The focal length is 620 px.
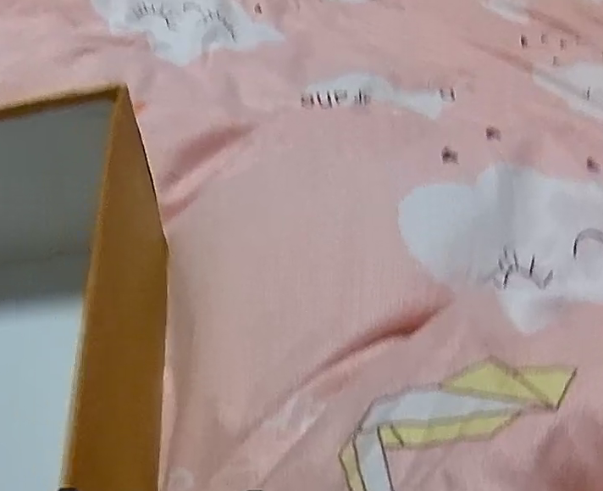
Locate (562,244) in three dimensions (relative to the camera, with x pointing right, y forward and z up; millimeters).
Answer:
(160, 366, 6)

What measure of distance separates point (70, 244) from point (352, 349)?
0.194 meters

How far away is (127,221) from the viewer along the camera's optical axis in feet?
0.917

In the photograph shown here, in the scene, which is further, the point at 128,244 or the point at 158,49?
the point at 158,49

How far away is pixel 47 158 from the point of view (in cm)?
32.9

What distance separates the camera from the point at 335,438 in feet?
0.731

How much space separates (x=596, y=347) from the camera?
0.691 ft

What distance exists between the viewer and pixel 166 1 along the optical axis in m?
0.765

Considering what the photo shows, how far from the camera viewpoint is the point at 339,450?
217 mm

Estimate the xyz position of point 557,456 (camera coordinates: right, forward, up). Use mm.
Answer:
(81, 177, -60)

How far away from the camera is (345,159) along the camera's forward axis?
40.0 cm

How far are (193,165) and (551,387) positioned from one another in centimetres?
30.9

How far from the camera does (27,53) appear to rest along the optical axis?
631 mm

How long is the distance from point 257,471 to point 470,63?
0.636m

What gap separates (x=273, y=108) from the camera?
0.610 m

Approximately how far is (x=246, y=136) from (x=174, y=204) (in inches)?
3.35

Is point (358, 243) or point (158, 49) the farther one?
point (158, 49)

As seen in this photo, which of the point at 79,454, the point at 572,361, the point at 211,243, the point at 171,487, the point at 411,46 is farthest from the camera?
the point at 411,46

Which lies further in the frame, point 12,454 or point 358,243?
point 358,243

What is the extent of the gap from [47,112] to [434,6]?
773mm

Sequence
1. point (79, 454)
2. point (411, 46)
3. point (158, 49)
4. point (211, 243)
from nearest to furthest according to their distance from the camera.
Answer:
1. point (79, 454)
2. point (211, 243)
3. point (158, 49)
4. point (411, 46)

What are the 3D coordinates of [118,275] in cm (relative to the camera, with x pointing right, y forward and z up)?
(-7.3, 24.8, -1.1)

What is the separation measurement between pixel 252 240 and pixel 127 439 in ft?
0.516
